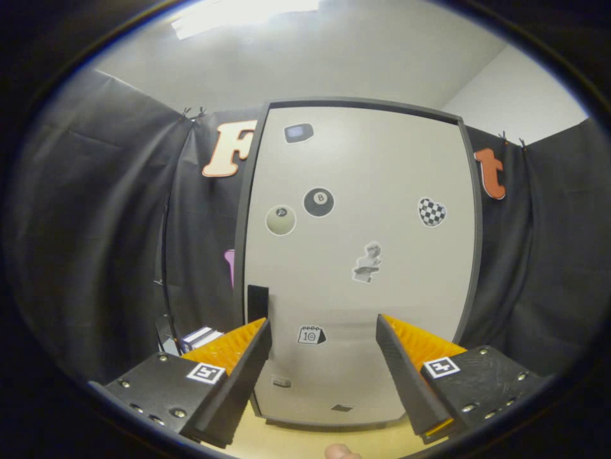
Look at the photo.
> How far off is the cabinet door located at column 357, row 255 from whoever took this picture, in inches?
Around 10.6 inches
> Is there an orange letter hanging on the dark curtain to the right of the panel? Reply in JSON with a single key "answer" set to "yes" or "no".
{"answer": "yes"}
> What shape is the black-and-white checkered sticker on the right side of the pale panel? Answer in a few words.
A heart shape
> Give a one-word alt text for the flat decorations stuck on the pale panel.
Stickers
